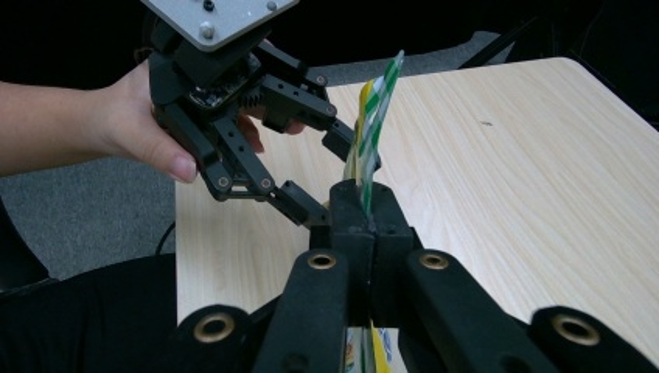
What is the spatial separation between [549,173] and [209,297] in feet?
1.264

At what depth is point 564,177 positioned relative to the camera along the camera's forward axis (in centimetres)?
38.3

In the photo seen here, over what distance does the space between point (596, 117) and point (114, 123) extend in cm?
54.6

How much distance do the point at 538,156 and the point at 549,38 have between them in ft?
3.711

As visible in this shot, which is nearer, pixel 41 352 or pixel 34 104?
pixel 34 104

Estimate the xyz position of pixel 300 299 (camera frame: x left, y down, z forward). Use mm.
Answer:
(5, 21, 63)

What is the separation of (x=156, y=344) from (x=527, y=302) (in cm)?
35.2

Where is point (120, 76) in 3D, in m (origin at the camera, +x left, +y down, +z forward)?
(0.754, -0.395, 1.213)

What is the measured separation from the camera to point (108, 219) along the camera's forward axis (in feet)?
3.297

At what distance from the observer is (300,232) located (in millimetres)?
328

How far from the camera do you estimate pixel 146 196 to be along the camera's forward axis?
41.55 inches

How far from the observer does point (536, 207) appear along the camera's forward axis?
0.357 metres

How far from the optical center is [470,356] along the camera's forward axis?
0.162 feet

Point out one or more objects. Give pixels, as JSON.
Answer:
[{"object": "pouch", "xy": [375, 106]}]

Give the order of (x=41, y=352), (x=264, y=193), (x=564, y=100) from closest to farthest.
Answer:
(x=264, y=193) → (x=41, y=352) → (x=564, y=100)

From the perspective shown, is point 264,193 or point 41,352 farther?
point 41,352

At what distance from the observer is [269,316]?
0.068 metres

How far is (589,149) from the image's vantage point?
0.411 metres
